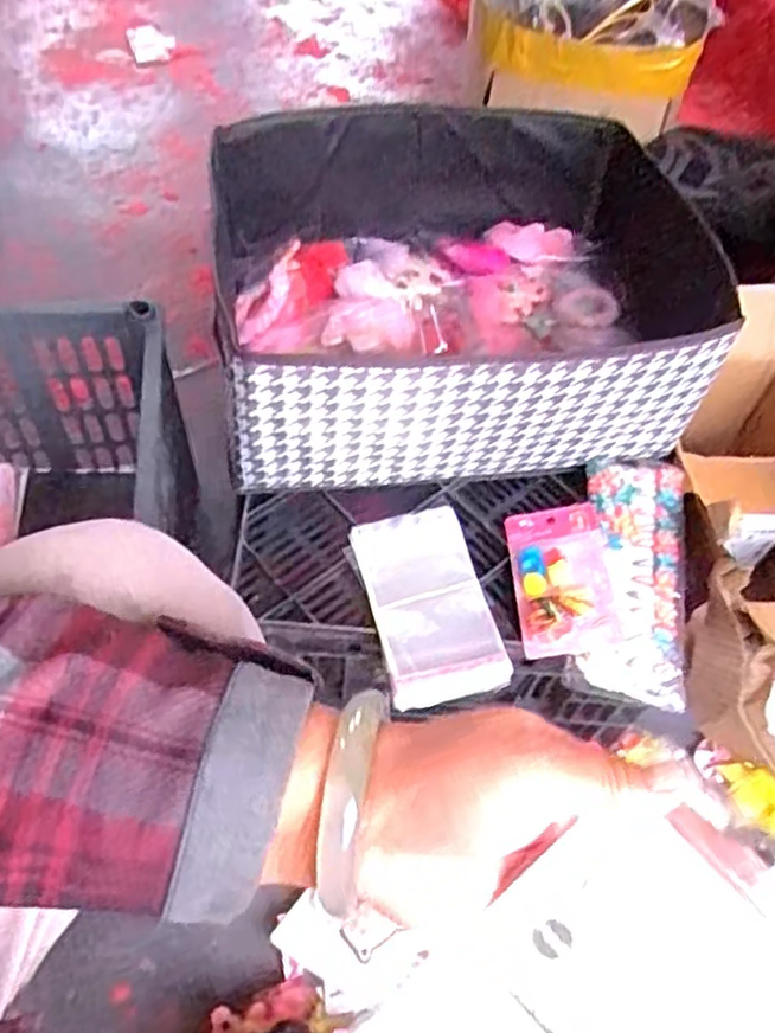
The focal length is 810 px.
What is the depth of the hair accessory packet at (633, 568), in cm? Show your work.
Opposite edges: (630, 464), (630, 699)
Actual span ≈ 20.2 cm
Span in pixels = 699 - 464 = 235 px
Distance from the camera = focal length × actual span / span in pixels = 810 × 20.2 / 235 = 69.6 cm
